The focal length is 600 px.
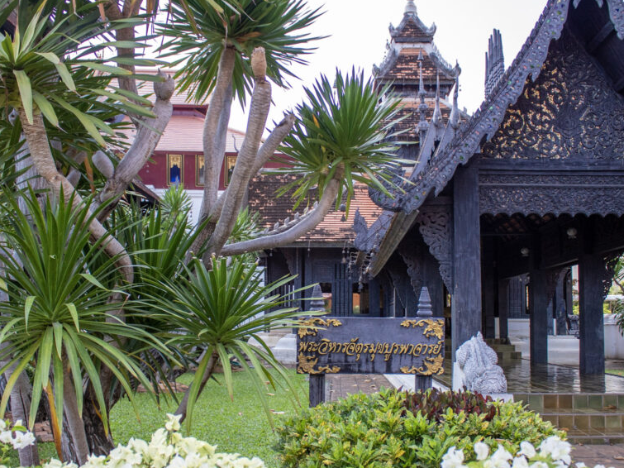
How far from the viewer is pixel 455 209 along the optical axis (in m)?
6.42

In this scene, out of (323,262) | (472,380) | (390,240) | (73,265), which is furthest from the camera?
(323,262)

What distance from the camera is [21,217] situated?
2591 mm

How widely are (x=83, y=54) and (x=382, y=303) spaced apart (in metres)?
15.0

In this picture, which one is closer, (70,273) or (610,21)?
(70,273)

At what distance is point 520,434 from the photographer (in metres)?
3.05

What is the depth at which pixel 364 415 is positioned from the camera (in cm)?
339

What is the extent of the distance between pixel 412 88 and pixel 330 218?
492 centimetres

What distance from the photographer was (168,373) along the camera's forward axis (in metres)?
3.77

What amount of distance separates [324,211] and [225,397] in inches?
243

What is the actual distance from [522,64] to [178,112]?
2213 centimetres

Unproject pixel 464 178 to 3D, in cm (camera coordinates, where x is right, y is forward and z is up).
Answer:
(164, 644, 60)

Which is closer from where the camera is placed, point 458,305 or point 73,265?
point 73,265

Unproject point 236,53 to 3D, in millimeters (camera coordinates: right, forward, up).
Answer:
(-507, 4054, 1213)

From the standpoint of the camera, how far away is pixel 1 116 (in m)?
3.15

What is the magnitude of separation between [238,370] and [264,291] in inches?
410

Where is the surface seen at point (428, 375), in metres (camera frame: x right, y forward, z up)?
(0.95, 4.84, -1.16)

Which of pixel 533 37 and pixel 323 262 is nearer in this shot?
pixel 533 37

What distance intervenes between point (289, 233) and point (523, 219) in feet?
21.6

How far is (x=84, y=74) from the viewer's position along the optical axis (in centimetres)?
298

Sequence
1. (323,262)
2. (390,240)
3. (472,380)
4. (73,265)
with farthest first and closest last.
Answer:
(323,262) > (390,240) > (472,380) > (73,265)

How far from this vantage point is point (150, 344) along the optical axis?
106 inches

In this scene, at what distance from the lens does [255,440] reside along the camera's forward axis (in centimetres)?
606
